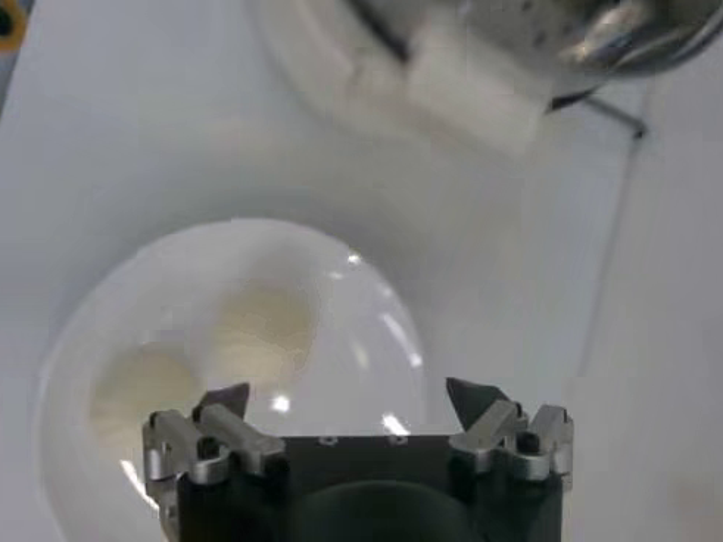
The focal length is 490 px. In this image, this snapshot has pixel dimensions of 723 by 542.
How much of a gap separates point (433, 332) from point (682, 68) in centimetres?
41.2

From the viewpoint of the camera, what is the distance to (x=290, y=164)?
16.08 inches

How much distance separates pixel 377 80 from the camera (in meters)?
0.283

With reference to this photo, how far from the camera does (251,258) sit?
383 mm

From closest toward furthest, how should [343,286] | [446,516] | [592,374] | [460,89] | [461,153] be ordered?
1. [446,516]
2. [460,89]
3. [343,286]
4. [461,153]
5. [592,374]

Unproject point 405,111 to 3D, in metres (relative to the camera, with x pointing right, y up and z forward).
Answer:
(0.026, 0.095, 0.294)

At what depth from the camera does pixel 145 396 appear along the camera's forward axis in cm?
36.1

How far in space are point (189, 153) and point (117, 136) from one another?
0.175 feet

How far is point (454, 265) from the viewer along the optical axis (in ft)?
1.575

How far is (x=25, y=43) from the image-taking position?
12.83 inches

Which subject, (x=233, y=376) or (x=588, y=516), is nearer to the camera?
(x=233, y=376)

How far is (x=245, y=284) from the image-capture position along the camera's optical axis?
1.272ft

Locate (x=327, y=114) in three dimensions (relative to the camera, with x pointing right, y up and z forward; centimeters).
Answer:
(-2.9, 12.9, 40.1)

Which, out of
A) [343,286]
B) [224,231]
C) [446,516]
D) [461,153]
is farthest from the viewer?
[461,153]

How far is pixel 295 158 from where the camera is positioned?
1.345 ft

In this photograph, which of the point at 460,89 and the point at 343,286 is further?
the point at 343,286

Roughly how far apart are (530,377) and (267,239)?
1.063 ft

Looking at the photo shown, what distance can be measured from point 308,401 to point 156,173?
0.226m

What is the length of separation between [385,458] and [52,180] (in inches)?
12.55

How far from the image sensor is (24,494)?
1.099ft

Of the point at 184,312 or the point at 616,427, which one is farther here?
the point at 616,427

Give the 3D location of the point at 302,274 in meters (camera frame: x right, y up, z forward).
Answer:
(-0.050, -0.003, 0.403)
